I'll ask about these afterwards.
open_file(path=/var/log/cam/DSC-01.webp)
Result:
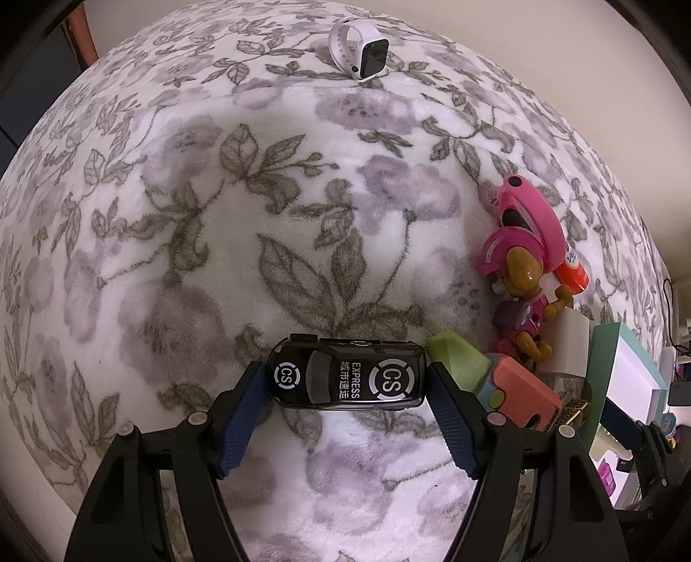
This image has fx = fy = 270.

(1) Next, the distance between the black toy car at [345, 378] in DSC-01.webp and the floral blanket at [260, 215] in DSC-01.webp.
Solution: 9.5 centimeters.
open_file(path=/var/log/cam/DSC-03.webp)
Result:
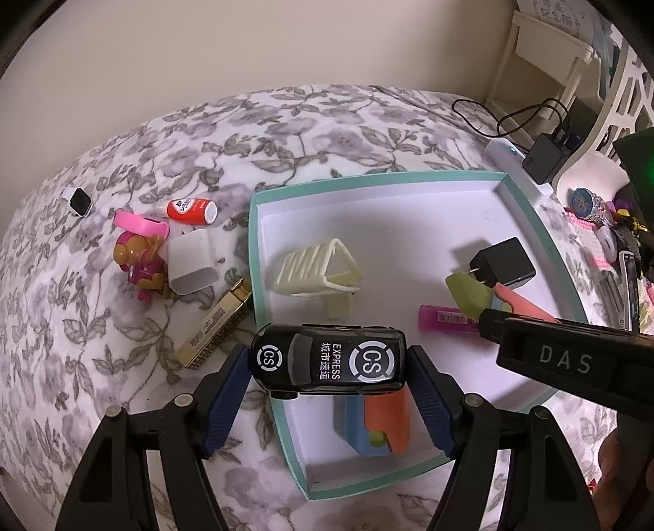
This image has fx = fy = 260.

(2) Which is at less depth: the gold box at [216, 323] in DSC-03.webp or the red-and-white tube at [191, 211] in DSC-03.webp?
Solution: The gold box.
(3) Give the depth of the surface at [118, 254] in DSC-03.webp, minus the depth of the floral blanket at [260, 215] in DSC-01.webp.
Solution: 4.2 centimeters.
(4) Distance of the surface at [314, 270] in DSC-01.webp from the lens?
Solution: 13.3 centimeters.
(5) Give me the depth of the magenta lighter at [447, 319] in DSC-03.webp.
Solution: 17.6 centimeters.
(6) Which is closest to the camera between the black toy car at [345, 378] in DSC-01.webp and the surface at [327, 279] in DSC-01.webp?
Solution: The black toy car at [345, 378] in DSC-01.webp.
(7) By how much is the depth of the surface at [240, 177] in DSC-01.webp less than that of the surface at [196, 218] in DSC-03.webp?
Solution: 8.4 centimeters.
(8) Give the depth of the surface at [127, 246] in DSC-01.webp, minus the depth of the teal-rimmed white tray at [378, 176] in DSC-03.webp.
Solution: -10.8 centimeters.
